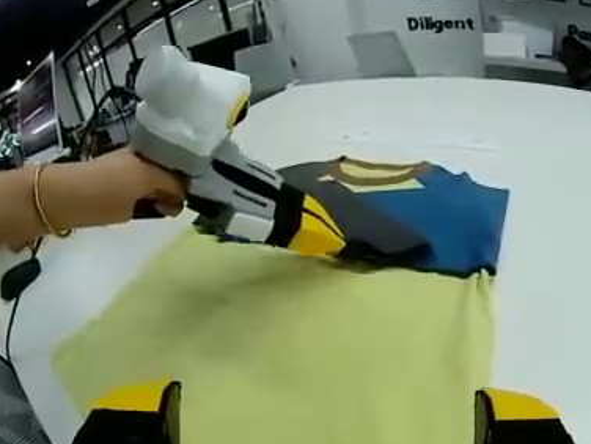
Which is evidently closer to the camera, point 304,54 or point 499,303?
point 499,303

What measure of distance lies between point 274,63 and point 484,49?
1.450m

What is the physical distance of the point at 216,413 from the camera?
0.623ft

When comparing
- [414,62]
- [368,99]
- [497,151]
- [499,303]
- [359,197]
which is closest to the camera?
[499,303]

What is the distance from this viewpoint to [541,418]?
6.6 cm

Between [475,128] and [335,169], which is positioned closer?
[335,169]

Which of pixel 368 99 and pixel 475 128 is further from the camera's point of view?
pixel 368 99

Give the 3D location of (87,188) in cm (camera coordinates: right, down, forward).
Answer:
(-14.9, -2.6, 20.3)

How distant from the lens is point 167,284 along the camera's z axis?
1.064 feet

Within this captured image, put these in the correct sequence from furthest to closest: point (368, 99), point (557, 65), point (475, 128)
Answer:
1. point (557, 65)
2. point (368, 99)
3. point (475, 128)

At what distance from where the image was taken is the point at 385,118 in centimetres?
62.4

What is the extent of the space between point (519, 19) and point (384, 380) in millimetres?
2675

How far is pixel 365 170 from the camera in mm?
431

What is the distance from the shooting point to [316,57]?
2.395 meters

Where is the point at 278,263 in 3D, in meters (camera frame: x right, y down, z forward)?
(-0.016, 0.039, 0.311)

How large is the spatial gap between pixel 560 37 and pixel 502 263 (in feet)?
8.354

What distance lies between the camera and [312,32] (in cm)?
230.2

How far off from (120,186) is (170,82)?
0.269 feet

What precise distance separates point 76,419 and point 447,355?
29.4 cm

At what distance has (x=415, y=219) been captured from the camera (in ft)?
1.021

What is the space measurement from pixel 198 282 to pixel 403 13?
265.3cm

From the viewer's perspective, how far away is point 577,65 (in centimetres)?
124.6

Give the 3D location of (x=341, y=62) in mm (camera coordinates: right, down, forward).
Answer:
(338, -1235, 2333)
